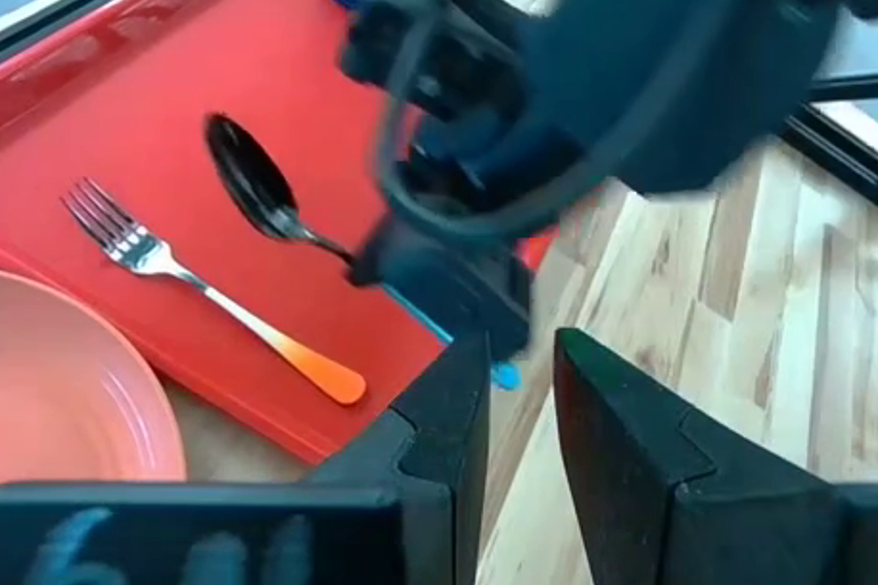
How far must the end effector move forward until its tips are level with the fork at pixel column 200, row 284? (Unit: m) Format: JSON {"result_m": 0.243}
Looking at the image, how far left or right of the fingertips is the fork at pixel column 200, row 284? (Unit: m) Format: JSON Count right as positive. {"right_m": -0.173}
